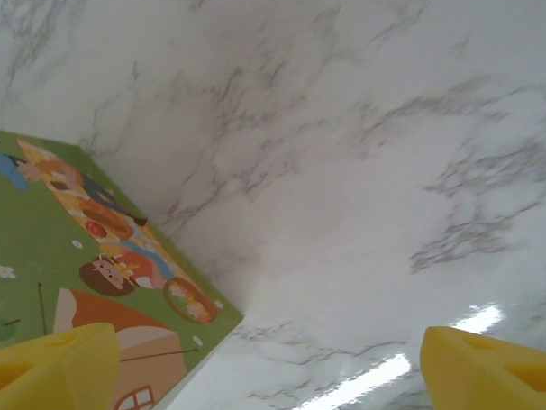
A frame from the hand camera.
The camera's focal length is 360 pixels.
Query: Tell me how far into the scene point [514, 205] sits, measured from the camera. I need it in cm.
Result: 22.7 cm
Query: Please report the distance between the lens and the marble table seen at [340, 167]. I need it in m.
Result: 0.254 m
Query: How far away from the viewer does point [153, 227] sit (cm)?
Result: 28.4 cm
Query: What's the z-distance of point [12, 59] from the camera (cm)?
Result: 32.6 cm
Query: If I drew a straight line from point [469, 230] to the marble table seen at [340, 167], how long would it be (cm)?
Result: 9.5 cm
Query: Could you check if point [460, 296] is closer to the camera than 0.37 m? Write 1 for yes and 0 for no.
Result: 1
